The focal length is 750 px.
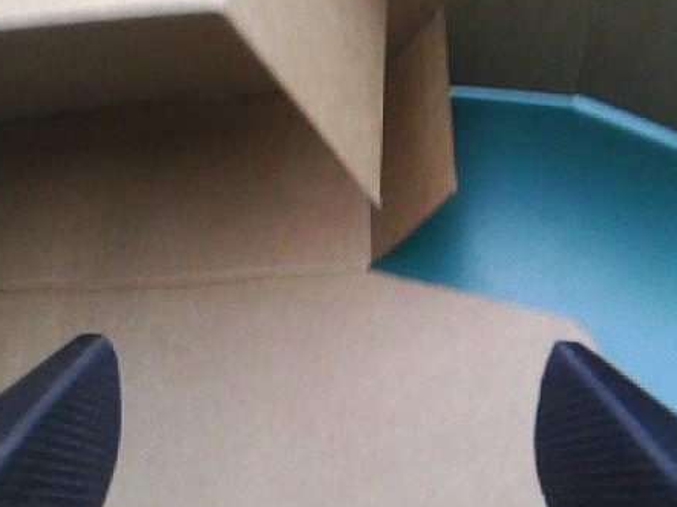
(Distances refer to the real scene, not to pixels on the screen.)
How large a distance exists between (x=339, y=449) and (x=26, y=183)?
0.221m

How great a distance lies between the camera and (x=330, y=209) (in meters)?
0.369

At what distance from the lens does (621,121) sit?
1.159 feet

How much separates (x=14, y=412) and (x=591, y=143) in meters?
0.312

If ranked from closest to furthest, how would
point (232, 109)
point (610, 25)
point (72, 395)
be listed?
1. point (72, 395)
2. point (610, 25)
3. point (232, 109)

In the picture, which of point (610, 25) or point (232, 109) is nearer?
point (610, 25)

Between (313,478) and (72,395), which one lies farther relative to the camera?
(313,478)

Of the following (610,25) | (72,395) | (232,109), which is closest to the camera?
(72,395)

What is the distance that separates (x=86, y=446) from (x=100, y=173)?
0.313 meters

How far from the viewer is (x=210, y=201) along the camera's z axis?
15.08 inches

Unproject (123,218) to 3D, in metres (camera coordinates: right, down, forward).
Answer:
(-0.111, -0.018, 0.389)

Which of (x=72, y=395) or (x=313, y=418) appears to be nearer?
(x=72, y=395)

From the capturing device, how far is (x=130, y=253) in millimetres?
382

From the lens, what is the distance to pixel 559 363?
0.113 meters

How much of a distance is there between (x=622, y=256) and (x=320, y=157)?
14.8 centimetres

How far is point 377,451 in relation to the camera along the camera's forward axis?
1.085 feet

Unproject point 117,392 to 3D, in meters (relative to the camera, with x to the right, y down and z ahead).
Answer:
(-0.035, 0.022, 0.123)

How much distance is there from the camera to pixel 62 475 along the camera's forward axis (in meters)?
0.101

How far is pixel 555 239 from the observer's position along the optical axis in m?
0.343

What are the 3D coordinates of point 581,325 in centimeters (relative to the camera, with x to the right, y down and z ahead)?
(10.3, 3.0, 33.0)

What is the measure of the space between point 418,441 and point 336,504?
0.142ft

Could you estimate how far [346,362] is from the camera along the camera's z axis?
34.5 centimetres

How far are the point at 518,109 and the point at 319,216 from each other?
0.360 ft
